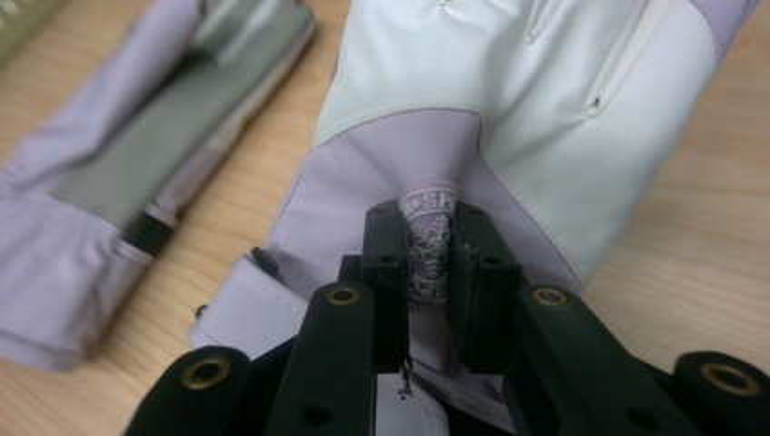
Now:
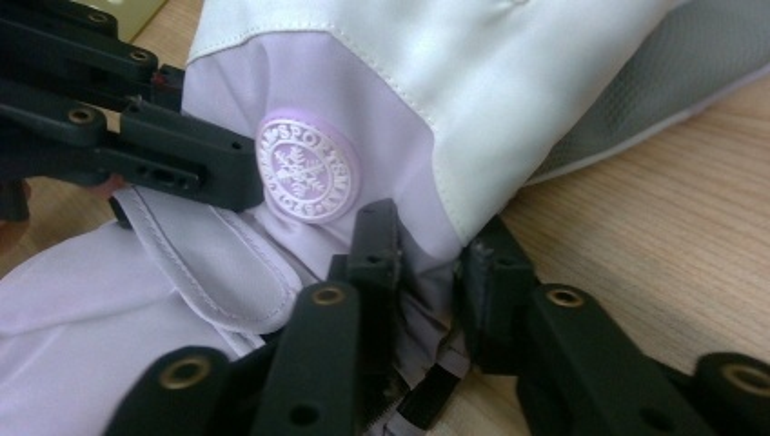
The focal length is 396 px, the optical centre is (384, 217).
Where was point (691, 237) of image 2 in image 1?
[285, 164]
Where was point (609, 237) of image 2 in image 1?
[249, 173]
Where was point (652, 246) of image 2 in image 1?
[268, 172]
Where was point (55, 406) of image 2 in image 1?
out of view
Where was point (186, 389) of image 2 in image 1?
on the gripper
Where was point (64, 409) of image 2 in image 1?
out of view
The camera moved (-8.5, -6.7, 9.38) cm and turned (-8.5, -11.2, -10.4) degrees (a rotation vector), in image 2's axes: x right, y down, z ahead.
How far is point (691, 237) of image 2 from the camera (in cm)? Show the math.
In image 1: (285, 164)
Lens distortion: small
Corrected for the turn = (285, 164) rotated by (8.5, 11.2, 10.4) degrees = (379, 95)
Parallax in x = 379 - 691 = -312 px
Pixels from centre = 379 - 384 = -5 px
Depth = (focal length * move right - pixels from centre * move ahead) / parallax = (396 * (-8.5) - (-5) * 9.38) / (-312) = (-3366 - (-46.9)) / (-312) = -3319.1 / (-312) = 10.6 cm
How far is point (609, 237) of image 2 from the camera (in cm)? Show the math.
In image 1: (249, 173)
Lens distortion: small
Corrected for the turn = (249, 173) rotated by (8.5, 11.2, 10.4) degrees = (343, 99)
Parallax in x = 343 - 609 = -266 px
Pixels from centre = 343 - 384 = -41 px
Depth = (focal length * move right - pixels from centre * move ahead) / parallax = (396 * (-8.5) - (-41) * 9.38) / (-266) = (-3366 - (-384.58)) / (-266) = -2981.42 / (-266) = 11.2 cm
